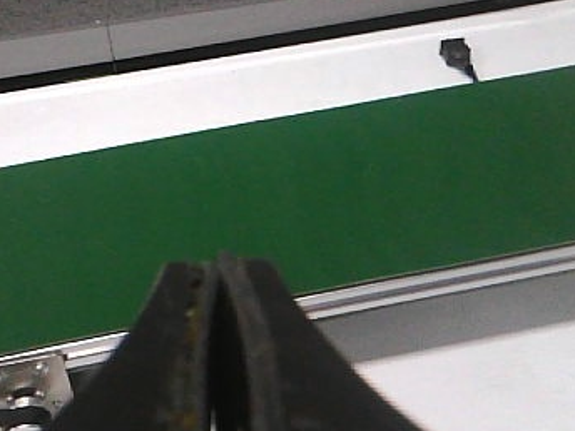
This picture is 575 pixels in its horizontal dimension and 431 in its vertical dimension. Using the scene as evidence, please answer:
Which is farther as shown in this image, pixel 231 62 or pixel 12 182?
pixel 231 62

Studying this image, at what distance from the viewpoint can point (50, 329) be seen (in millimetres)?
438

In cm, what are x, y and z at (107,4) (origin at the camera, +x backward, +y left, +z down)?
(-65.3, 14.8, -17.4)

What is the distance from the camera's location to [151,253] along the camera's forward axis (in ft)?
1.554

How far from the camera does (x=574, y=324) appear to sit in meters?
0.520

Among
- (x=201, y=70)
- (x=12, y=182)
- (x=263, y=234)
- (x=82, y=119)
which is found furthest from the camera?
(x=201, y=70)

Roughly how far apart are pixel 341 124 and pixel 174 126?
0.167 meters

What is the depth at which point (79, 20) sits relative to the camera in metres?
0.660

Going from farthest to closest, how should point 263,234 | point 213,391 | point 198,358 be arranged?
1. point 263,234
2. point 213,391
3. point 198,358

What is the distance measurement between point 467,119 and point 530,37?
220 mm

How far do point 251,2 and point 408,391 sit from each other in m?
0.356

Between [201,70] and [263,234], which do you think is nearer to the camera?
[263,234]

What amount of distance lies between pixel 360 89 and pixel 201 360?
606 millimetres

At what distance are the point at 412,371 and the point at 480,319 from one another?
0.189 feet

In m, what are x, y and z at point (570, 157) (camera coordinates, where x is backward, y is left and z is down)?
(-0.518, -0.171, -0.036)

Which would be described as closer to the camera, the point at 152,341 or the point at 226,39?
the point at 152,341

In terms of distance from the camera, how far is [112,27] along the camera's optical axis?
26.58 inches

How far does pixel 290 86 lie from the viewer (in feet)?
2.250

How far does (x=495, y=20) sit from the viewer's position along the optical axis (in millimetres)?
742

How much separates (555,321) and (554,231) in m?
0.070

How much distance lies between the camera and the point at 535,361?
19.76 inches

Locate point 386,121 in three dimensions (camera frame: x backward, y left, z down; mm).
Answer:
(-546, -66, -63)

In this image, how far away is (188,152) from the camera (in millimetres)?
531
